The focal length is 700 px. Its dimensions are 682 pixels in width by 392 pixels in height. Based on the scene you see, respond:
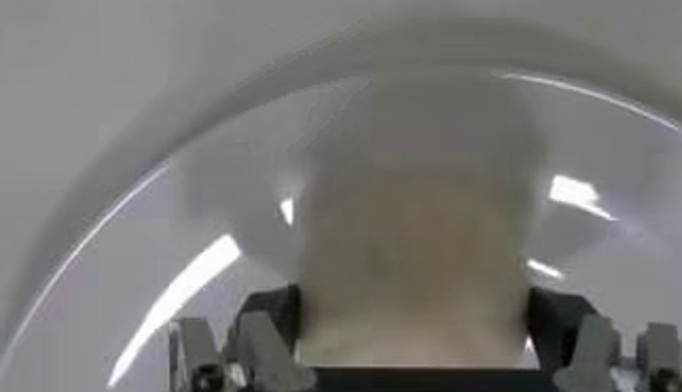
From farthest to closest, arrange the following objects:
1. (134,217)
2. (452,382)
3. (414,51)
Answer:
1. (414,51)
2. (134,217)
3. (452,382)

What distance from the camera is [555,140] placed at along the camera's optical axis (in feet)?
0.752

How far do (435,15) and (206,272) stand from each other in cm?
12.2

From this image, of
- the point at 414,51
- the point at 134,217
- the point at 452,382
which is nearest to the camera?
the point at 452,382

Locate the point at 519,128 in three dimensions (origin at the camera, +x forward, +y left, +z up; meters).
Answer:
(0.229, -0.060, 0.023)

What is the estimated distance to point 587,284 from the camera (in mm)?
241

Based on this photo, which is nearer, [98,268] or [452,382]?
[452,382]

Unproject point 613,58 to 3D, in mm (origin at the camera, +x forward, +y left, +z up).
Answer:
(247, -101, 51)

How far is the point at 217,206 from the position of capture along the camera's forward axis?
23.4 cm

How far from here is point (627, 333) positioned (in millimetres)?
242

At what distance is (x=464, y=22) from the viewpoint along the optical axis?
249 mm

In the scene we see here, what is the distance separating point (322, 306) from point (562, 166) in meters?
0.097

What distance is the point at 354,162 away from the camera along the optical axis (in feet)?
0.768

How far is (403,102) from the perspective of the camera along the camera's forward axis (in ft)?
0.748

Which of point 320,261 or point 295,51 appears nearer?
point 320,261

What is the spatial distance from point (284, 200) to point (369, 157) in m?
0.032

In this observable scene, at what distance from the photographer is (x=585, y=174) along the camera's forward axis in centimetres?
23.2

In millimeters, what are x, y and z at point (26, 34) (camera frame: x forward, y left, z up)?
(254, 114, 59)

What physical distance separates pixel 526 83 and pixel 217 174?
0.106m

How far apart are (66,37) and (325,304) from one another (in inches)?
5.29

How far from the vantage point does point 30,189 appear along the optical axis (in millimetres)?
255

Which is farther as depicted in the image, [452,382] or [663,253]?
[663,253]

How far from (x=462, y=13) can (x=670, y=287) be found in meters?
0.121
